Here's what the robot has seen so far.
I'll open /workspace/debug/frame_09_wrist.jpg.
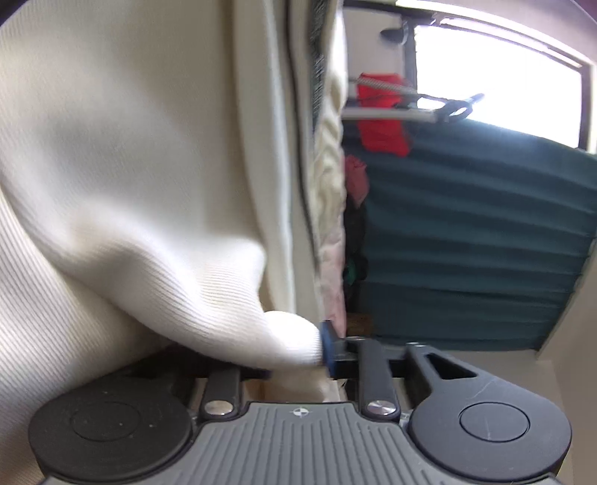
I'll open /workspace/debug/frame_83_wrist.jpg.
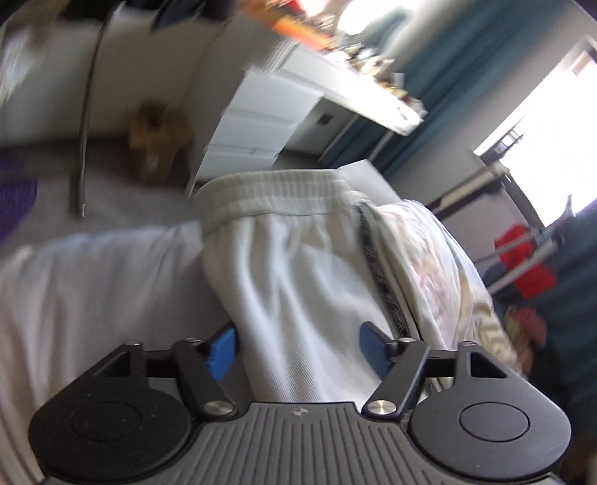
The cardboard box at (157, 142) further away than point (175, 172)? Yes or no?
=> No
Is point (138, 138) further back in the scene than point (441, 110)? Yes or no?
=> No
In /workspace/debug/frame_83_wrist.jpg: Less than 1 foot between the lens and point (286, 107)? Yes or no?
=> No
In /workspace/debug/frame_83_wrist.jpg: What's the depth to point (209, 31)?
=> Depth: 2.8 feet.
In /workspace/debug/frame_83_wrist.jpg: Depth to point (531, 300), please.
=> Its depth is about 4.0 feet.
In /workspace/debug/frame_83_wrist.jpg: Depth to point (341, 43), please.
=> 3.8 feet or so.
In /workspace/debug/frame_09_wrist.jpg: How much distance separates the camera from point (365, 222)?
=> Its depth is about 4.9 feet.
